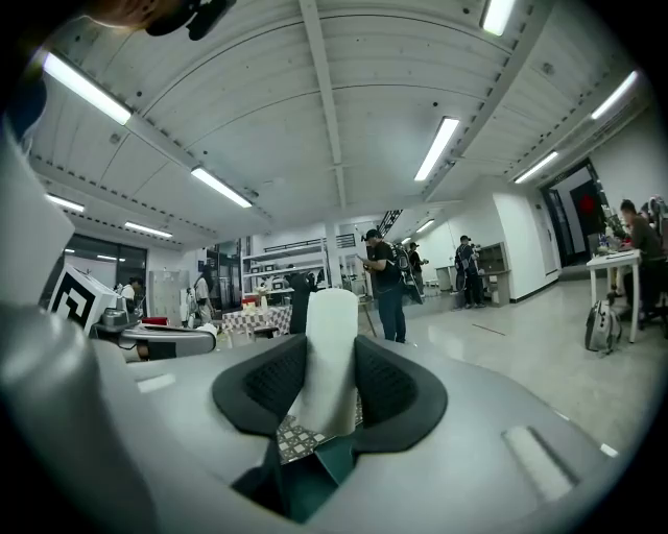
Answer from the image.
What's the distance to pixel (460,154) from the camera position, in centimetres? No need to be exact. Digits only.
180

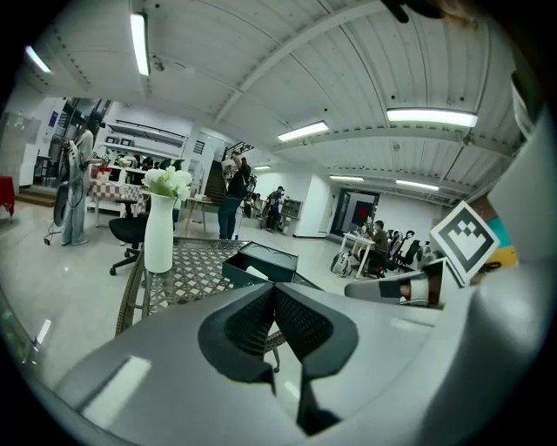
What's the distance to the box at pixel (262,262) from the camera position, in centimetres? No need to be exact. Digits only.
50

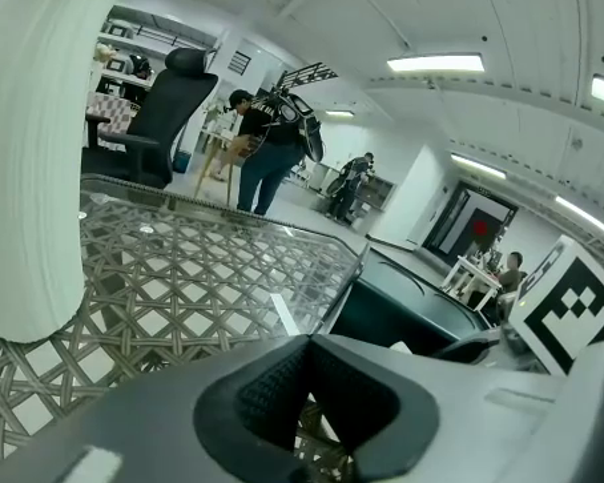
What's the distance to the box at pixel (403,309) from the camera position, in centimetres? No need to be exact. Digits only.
20

